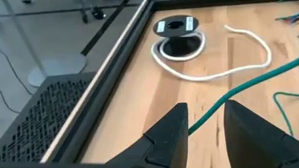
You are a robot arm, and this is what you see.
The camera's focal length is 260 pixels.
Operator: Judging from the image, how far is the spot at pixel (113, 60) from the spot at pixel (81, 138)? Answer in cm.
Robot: approx. 12.5 cm
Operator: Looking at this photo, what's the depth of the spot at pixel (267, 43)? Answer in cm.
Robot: approx. 34.7 cm
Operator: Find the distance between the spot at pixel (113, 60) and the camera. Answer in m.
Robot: approx. 0.359 m
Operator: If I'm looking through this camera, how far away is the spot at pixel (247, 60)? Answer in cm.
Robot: approx. 32.7 cm
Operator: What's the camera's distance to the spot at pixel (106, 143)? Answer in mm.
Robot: approx. 272 mm
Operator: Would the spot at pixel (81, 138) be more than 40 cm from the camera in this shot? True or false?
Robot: false
